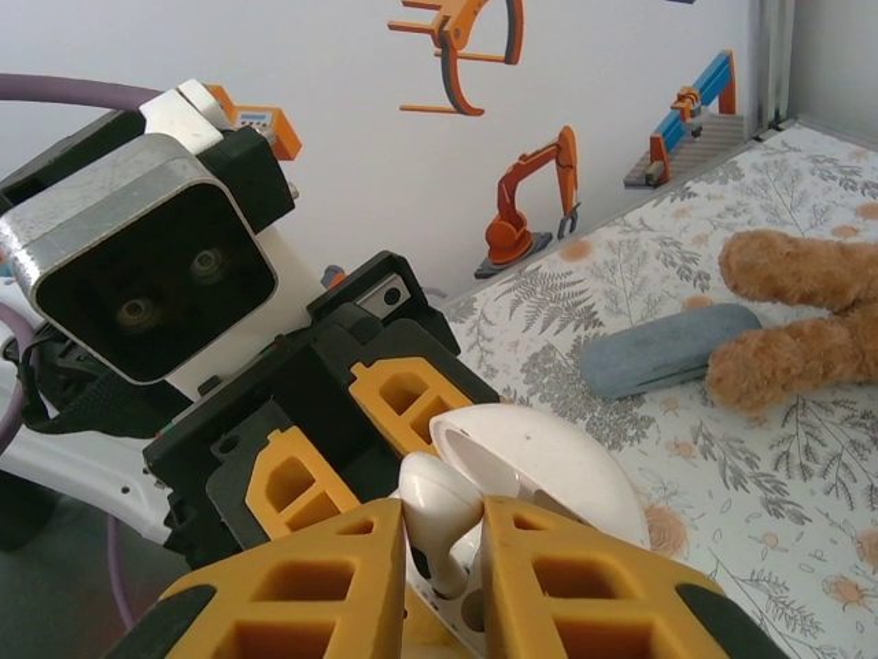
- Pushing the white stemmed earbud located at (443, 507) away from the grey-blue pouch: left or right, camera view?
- Left.
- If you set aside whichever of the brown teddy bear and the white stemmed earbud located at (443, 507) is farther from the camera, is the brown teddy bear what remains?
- No.
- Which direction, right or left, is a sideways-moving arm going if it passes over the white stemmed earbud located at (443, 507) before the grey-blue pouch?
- Right.
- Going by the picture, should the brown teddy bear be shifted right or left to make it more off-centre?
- Right.
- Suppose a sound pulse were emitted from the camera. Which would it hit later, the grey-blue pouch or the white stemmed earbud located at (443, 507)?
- The grey-blue pouch.
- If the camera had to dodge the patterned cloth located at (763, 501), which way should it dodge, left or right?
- Left.
